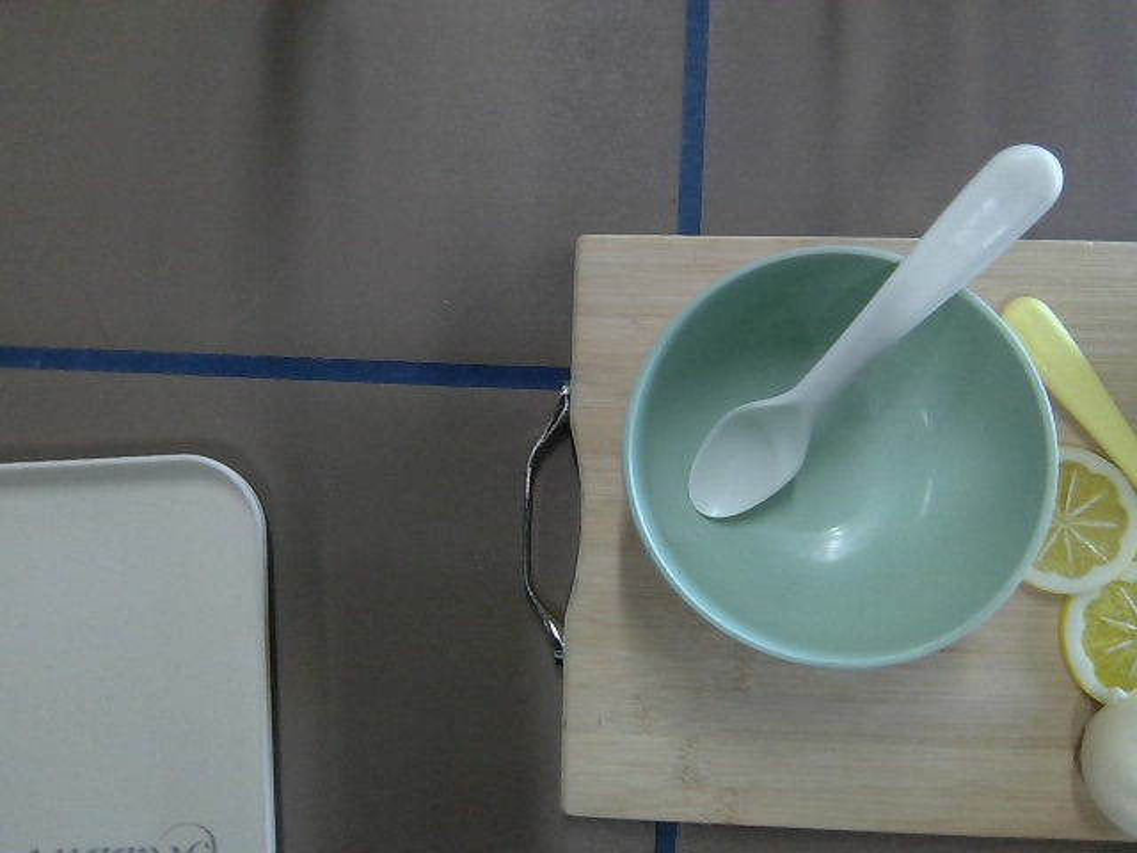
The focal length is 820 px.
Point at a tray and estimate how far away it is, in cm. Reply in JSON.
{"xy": [135, 727], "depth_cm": 35.8}
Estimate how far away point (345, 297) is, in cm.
36.5
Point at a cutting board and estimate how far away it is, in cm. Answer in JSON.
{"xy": [693, 727], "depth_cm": 33.2}
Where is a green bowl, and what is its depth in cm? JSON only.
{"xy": [906, 532], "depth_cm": 29.6}
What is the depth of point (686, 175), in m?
0.360
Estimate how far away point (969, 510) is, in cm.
28.0
